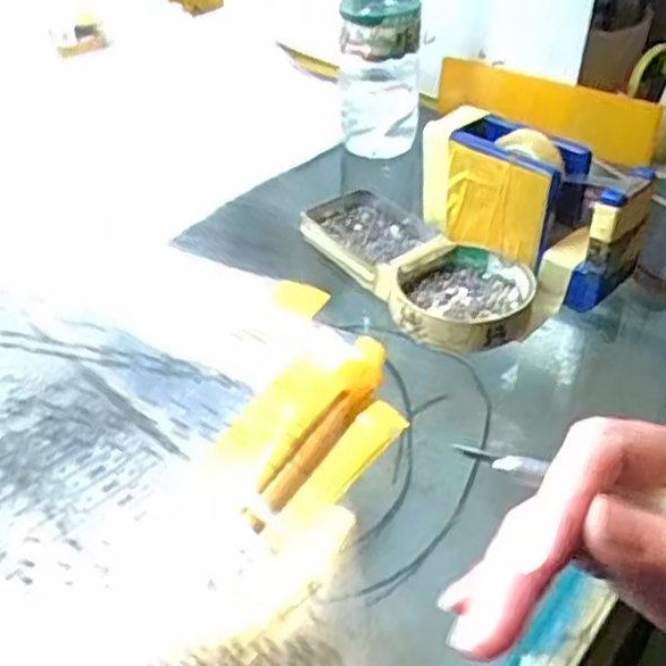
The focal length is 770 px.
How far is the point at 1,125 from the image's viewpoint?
778 mm

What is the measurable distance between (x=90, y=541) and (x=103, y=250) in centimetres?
60.4

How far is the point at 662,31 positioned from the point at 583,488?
62.8 cm

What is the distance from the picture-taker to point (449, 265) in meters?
0.493

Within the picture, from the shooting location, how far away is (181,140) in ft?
2.654

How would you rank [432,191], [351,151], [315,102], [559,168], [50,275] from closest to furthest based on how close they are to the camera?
[559,168] < [432,191] < [351,151] < [315,102] < [50,275]

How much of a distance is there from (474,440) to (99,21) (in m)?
0.533

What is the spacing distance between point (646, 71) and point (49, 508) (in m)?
0.588

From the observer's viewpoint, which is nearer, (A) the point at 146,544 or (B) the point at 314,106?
(A) the point at 146,544

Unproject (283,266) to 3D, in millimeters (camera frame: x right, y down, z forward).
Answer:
(-48, -64, 741)

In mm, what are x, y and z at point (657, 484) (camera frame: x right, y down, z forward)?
(93, 43, 218)

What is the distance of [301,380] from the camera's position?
38.5 cm

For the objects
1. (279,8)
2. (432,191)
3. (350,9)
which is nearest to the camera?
(432,191)

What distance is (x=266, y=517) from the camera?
1.062 feet

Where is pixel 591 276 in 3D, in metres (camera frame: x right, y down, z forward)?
(0.150, -0.033, 0.446)

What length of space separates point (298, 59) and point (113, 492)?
589 millimetres

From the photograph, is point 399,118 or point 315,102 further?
point 315,102

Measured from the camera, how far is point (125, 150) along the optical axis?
2.649ft

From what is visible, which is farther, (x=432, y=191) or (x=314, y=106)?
(x=314, y=106)

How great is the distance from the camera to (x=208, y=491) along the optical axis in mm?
328

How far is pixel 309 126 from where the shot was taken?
30.92 inches

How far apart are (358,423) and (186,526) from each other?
0.319ft

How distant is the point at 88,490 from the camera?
32.5cm
